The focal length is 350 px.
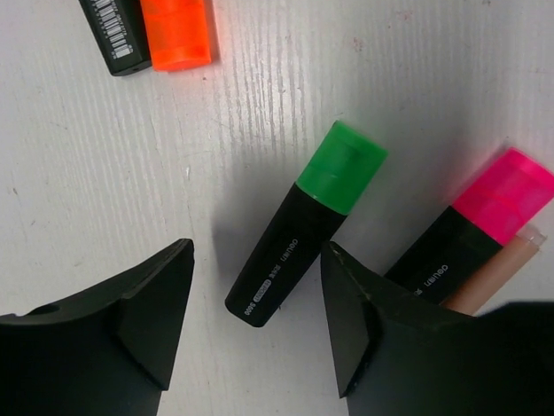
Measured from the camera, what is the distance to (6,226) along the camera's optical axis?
19.1cm

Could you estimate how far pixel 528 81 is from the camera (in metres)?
0.140

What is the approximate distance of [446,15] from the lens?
0.454 ft

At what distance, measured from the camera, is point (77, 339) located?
61 millimetres

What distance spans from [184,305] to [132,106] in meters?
0.097

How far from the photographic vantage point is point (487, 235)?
0.141 meters

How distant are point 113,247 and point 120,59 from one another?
0.095 m

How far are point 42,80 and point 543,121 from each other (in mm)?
227

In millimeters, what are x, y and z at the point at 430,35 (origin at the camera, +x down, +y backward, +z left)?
(-69, -141, -62)

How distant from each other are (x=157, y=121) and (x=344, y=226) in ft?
0.334

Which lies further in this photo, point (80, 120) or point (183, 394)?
point (183, 394)

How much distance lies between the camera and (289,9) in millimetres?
145

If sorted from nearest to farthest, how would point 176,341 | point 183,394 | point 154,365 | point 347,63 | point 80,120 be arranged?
point 154,365, point 176,341, point 347,63, point 80,120, point 183,394

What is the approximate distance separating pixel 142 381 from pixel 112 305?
29 millimetres

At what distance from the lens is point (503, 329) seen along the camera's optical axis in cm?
3.9

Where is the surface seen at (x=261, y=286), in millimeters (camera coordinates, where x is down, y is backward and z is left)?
(37, -164, 8)

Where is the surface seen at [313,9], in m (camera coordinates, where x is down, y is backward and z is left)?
(-0.082, -0.144, -0.015)

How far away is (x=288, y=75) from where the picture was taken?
5.97 inches

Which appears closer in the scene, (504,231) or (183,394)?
(504,231)

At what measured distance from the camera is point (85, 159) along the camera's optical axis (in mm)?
175

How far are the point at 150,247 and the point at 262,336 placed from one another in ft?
0.250

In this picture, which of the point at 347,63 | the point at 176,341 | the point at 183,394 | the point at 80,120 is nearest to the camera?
the point at 176,341
